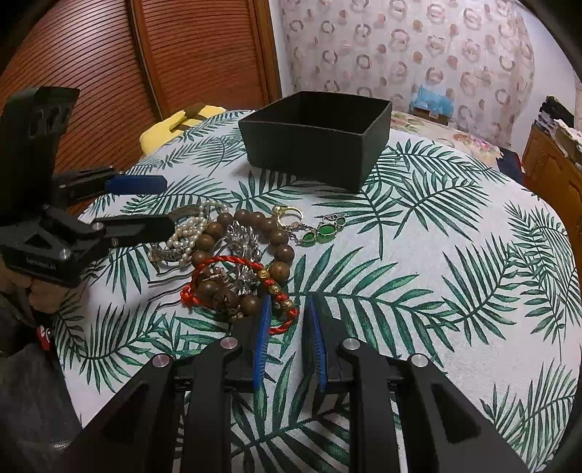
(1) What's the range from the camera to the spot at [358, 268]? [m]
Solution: 0.144m
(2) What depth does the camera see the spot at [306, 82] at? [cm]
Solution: 182.0cm
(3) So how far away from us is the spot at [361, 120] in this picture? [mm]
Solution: 240mm
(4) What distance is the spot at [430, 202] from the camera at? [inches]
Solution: 6.8in
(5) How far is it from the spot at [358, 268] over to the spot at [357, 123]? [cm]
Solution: 20.2cm
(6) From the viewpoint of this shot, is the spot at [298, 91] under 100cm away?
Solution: no
